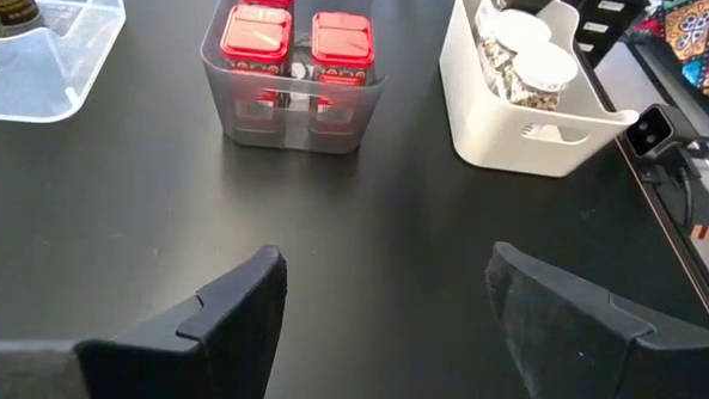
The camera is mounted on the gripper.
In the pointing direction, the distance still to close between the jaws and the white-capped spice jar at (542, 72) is 0.21 meters.
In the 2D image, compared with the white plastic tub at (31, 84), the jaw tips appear lower.
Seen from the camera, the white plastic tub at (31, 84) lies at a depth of 0.29 meters.
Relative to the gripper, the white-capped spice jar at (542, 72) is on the right.
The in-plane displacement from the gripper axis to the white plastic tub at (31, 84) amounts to 0.25 meters left and 0.04 meters up.
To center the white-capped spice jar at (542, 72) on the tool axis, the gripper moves 0.13 meters right and 0.05 meters up.
